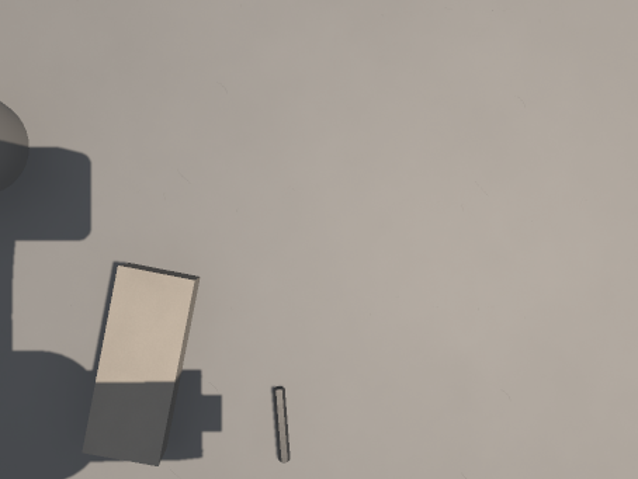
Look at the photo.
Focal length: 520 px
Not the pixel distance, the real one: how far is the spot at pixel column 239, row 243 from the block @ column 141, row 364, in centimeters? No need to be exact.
8

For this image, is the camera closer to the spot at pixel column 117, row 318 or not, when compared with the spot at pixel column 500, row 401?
yes

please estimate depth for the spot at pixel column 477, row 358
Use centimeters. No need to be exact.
28

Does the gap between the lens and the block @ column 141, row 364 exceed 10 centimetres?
yes

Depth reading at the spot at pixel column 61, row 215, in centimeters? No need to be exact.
26

